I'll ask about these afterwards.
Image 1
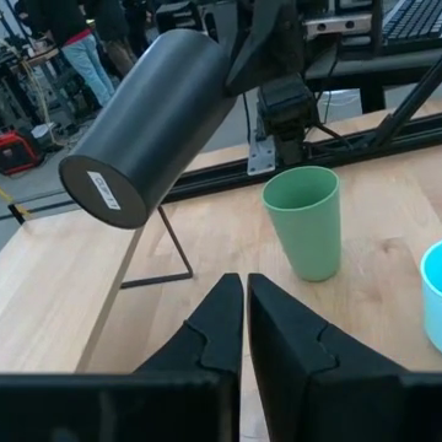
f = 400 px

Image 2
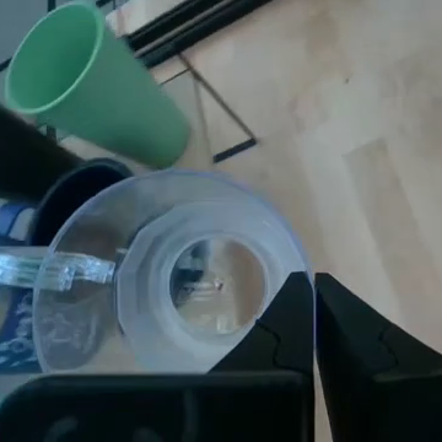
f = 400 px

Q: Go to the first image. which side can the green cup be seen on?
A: right
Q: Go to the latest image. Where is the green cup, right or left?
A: left
